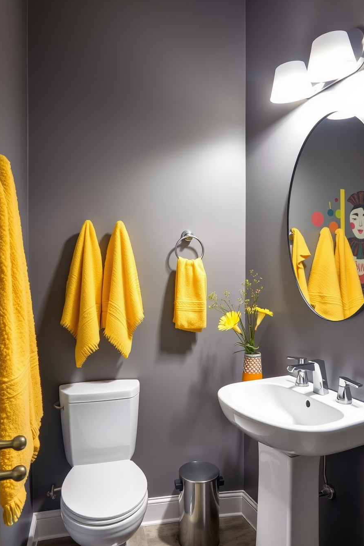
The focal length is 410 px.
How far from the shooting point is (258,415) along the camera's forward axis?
1322 mm

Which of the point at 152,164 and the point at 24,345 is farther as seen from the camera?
the point at 152,164

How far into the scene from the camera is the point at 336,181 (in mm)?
1575

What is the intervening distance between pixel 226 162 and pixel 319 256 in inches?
34.9

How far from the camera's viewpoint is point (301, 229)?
1800 mm

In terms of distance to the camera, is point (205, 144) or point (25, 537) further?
point (205, 144)

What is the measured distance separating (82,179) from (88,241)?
1.10 feet

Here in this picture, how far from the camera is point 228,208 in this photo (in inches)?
89.9

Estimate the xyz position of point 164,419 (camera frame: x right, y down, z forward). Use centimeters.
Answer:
(-9, 79, 215)

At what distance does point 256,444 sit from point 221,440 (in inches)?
8.1

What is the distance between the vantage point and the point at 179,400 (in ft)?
7.14

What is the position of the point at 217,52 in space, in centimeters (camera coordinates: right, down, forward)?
(19, -121, 227)

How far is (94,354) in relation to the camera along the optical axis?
6.80 feet

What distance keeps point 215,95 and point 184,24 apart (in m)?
0.40

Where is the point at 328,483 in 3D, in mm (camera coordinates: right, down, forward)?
(570, 820, 1552)

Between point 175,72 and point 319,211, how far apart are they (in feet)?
3.79

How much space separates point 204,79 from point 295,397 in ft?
5.62

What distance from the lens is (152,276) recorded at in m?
2.16

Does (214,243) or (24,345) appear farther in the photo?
(214,243)

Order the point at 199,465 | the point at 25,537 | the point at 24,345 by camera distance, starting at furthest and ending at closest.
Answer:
the point at 199,465, the point at 25,537, the point at 24,345

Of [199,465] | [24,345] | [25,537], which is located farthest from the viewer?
[199,465]

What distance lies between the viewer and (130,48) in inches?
85.3

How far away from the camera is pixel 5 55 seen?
149 centimetres
